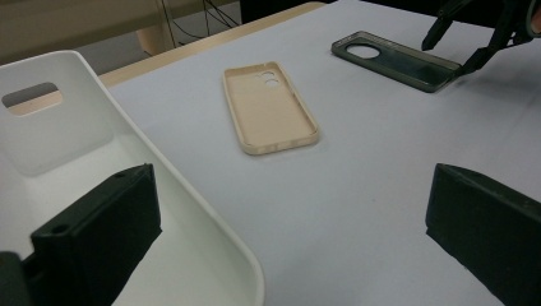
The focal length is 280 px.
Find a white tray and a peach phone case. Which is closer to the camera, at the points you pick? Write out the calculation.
White tray: pixel (193, 191), depth ≈ 11.8 cm
Peach phone case: pixel (268, 107), depth ≈ 32.7 cm
Compare the depths: 11.8 < 32.7
Answer: white tray
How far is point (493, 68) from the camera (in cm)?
38.0
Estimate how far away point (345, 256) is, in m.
0.193
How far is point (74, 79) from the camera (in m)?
0.246
